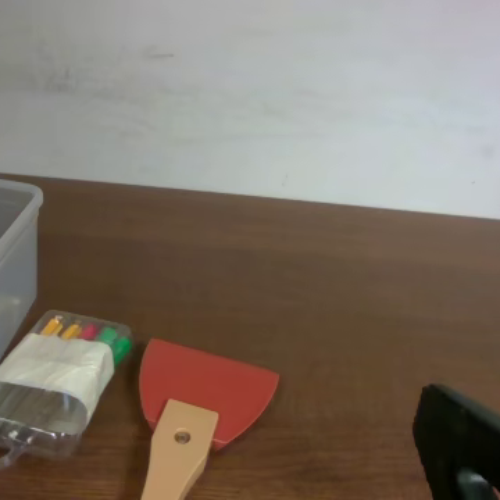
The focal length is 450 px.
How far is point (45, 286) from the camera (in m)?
0.405
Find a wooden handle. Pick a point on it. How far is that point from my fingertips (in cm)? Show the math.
Where the fingertips would meet: pixel (201, 410), depth ≈ 9.5 cm
Wooden handle: pixel (200, 414), depth ≈ 28.5 cm
Ahead = object depth - fingertip depth = 28.5 - 9.5 = 19.0 cm
Right of the fingertips ≈ -0.2 cm
Down from the fingertips ≈ 6.9 cm
Total distance = √(ahead² + right² + down²) = √(19.0² + (-0.2)² + 6.9²) = 20.2 cm
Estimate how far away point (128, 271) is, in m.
0.442
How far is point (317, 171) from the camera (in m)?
0.625
